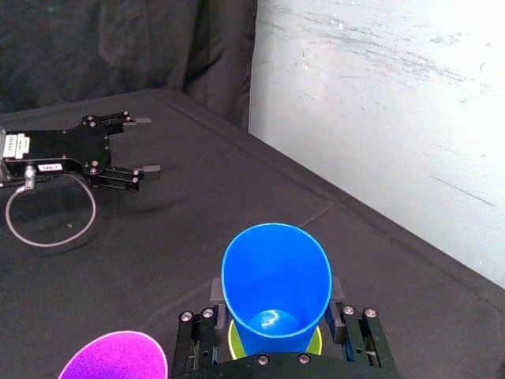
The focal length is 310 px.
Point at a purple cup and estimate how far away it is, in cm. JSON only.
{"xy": [125, 354], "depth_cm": 21.6}
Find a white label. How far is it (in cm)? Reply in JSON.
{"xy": [9, 149], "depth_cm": 30.7}
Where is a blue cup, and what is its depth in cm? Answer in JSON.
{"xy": [276, 272], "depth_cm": 19.2}
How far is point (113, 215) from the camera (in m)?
0.413
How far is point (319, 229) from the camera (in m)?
0.422
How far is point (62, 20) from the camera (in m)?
0.617
